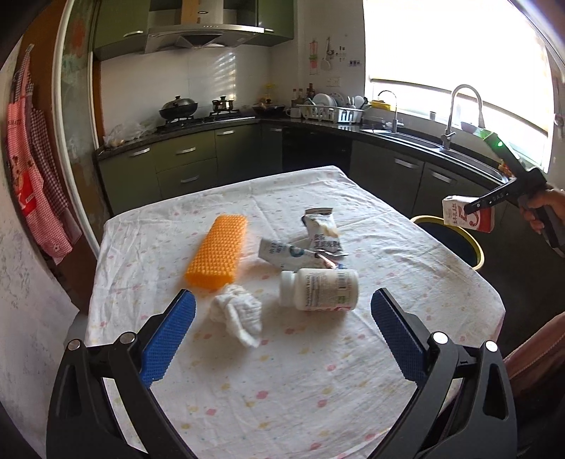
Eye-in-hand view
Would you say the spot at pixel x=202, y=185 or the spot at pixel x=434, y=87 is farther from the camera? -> the spot at pixel x=202, y=185
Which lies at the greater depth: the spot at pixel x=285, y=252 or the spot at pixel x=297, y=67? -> the spot at pixel x=297, y=67
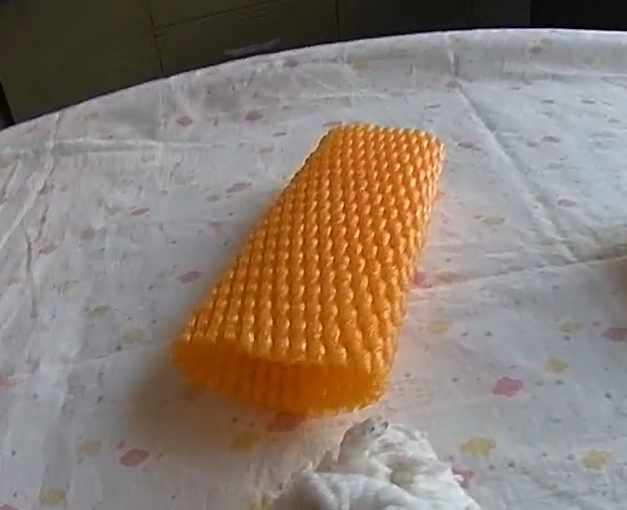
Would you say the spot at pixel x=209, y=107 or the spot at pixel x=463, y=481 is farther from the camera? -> the spot at pixel x=209, y=107
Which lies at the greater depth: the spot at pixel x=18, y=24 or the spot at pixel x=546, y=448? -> the spot at pixel x=18, y=24
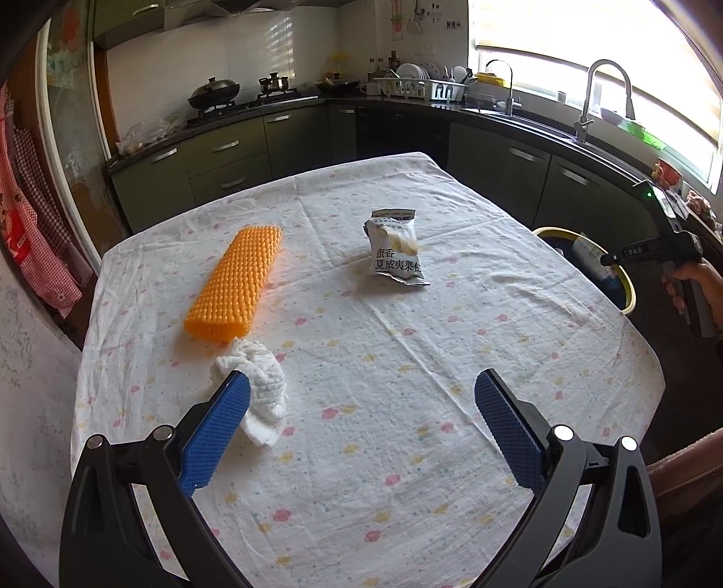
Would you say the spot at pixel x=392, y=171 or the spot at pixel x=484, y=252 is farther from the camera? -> the spot at pixel x=392, y=171
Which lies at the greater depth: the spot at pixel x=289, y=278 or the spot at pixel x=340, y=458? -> the spot at pixel x=289, y=278
